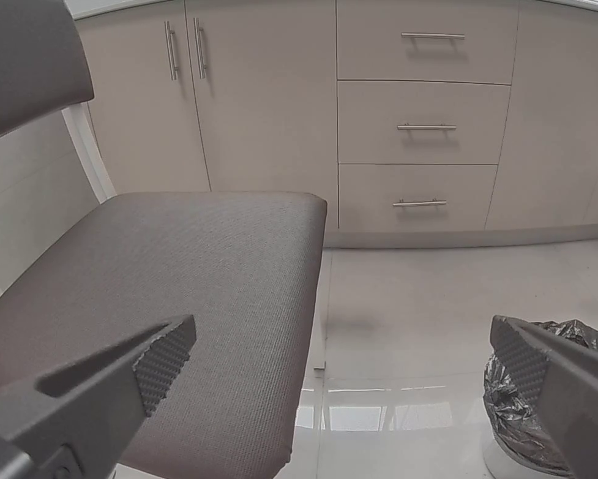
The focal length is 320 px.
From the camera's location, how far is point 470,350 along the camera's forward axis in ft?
2.294

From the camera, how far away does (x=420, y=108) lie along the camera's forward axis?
2.261ft

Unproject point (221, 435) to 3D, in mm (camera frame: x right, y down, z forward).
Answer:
(-54, 135, 206)

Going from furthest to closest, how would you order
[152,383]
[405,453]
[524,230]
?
[524,230] > [405,453] > [152,383]

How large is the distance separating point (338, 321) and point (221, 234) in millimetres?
527

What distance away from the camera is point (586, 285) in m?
0.761

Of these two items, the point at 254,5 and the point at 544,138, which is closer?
the point at 254,5

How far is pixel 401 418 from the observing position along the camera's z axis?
60.5cm

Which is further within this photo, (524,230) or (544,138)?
(524,230)

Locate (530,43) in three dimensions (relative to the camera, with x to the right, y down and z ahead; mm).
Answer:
(559, -450, 540)

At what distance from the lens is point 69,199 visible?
857 mm

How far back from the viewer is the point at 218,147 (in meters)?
0.834

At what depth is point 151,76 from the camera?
2.389ft

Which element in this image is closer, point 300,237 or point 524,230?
point 300,237

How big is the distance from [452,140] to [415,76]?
19.8 centimetres

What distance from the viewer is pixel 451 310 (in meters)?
0.806

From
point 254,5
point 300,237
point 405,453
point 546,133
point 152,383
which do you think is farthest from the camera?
point 546,133

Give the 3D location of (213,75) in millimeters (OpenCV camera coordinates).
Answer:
(-225, -398, 713)

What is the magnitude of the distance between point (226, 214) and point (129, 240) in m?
0.132

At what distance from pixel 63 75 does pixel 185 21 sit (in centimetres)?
40.4

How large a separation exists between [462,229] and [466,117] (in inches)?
13.99

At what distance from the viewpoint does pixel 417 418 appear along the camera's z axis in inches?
23.60

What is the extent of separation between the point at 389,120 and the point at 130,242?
0.627 m
